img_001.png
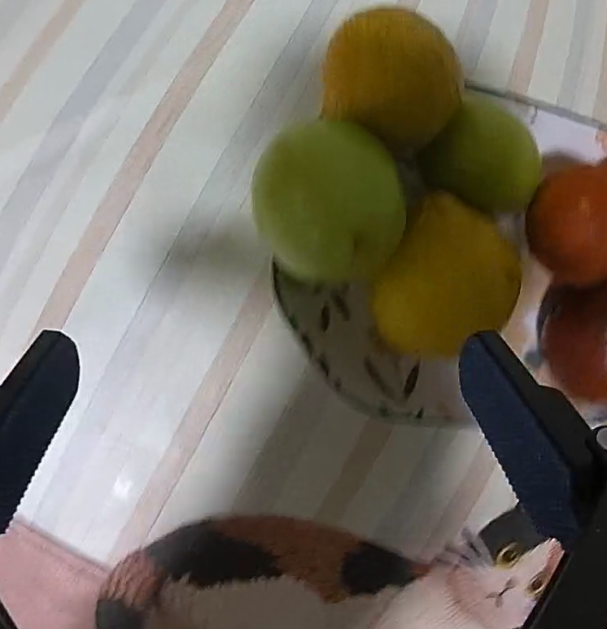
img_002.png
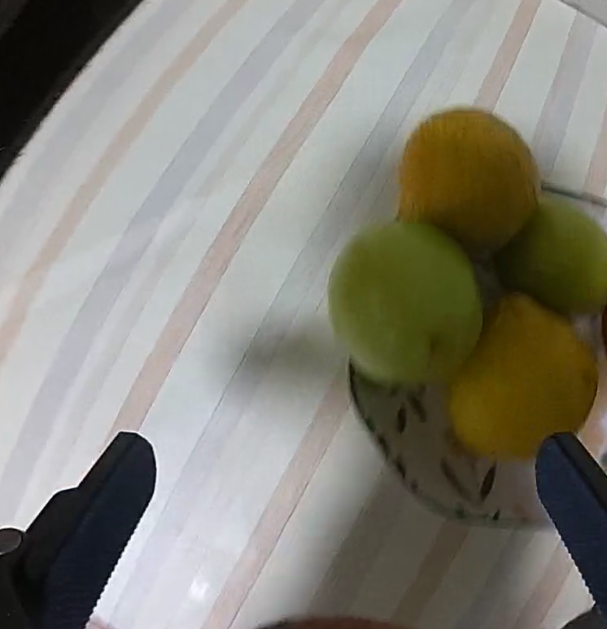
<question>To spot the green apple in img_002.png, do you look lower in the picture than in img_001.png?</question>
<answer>yes</answer>
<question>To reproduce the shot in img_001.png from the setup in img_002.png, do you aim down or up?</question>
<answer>down</answer>
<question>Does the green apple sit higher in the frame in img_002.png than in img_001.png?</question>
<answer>no</answer>
